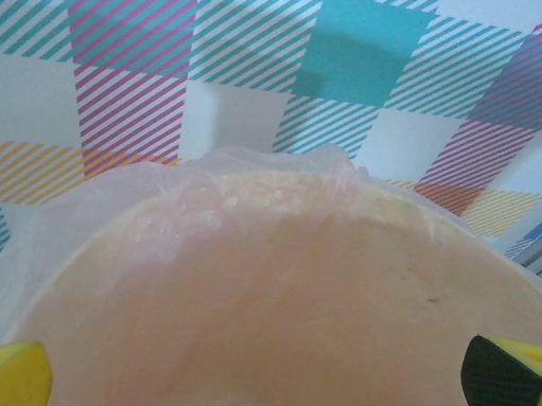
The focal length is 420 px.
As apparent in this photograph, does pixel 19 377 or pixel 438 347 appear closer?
pixel 19 377

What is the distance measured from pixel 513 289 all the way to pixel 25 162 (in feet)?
1.296

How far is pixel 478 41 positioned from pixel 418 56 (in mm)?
48

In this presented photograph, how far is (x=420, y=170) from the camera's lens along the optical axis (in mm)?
453

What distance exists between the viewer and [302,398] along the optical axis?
36.7 centimetres

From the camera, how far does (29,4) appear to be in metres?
0.273

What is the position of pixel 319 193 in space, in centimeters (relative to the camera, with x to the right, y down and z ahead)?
(2.7, -0.5, 23.2)

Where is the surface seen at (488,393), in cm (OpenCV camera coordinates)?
(4.4, 3.9, 8.7)

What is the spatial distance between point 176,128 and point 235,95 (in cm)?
6.3

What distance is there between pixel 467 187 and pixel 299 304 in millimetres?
284

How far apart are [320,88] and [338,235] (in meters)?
0.154

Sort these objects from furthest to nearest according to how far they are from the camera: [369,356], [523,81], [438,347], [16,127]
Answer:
[523,81], [16,127], [369,356], [438,347]

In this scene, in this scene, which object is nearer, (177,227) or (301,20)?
(177,227)

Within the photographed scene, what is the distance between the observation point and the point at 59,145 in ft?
1.202

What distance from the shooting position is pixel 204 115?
362 mm

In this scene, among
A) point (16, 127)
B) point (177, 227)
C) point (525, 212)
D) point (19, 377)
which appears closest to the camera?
point (19, 377)

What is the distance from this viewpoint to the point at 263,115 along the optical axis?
1.215 feet

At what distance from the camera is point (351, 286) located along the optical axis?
282 millimetres

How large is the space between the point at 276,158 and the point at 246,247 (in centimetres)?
6.6

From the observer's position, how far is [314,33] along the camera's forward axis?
0.317m

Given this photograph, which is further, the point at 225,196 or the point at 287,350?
the point at 287,350

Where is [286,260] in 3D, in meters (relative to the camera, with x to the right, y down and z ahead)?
(0.010, 0.038, 0.276)

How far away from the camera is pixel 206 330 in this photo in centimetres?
32.2
